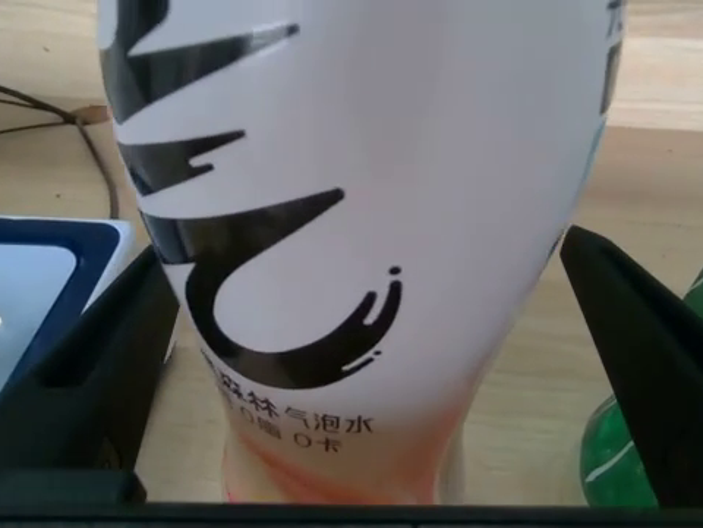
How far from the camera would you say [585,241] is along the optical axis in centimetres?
11.3

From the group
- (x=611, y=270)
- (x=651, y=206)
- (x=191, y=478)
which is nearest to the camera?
(x=611, y=270)

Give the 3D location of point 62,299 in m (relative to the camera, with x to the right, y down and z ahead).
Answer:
(-0.092, 0.011, 0.153)

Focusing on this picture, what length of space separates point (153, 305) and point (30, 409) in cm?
3.0

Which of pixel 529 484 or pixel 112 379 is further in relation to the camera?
pixel 529 484

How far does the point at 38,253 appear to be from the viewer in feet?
0.551

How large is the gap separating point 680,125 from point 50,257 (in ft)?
1.428

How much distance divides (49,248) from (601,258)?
0.570 ft

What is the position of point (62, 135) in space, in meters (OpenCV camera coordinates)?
(-0.238, -0.106, 0.394)

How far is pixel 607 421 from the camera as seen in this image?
0.149 meters

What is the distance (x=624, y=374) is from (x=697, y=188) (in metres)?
0.293

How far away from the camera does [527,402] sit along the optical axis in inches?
7.73

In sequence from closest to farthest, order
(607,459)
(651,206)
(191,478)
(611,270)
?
(611,270) < (607,459) < (191,478) < (651,206)

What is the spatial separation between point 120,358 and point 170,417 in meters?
0.119

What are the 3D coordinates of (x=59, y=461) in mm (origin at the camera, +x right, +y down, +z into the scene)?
(-39, 27, 64)

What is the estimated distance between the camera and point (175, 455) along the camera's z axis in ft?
0.579

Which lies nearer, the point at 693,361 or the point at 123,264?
the point at 693,361

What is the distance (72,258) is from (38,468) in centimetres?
12.2

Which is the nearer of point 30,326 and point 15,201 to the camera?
point 30,326

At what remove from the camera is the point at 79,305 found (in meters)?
0.151

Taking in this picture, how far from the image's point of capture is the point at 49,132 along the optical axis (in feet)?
1.312

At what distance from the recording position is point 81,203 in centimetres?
31.5

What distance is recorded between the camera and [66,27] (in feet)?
1.344
